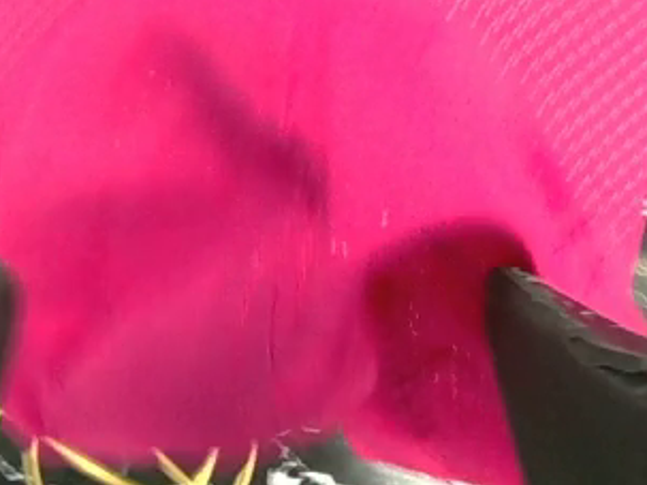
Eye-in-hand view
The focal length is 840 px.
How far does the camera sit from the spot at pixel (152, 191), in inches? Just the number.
6.8
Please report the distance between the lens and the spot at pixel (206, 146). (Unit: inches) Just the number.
6.8
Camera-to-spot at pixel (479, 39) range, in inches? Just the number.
7.1
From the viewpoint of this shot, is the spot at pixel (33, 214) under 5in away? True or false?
False
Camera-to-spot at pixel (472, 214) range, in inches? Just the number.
6.6
